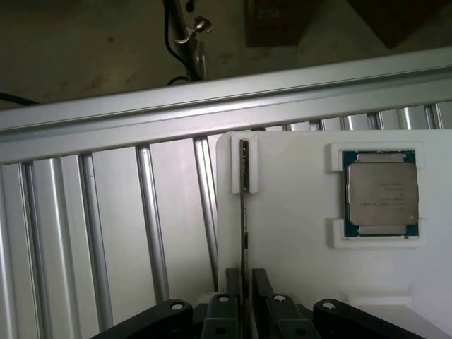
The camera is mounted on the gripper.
**How much jaw opening does the processor chip seen at column 382, row 192 require, in centimeters?**
About 4.3cm across.

**What depth would a depth sensor at the camera report for the processor chip seen at column 382, row 192, in centimeters?**
Approximately 16.7cm.

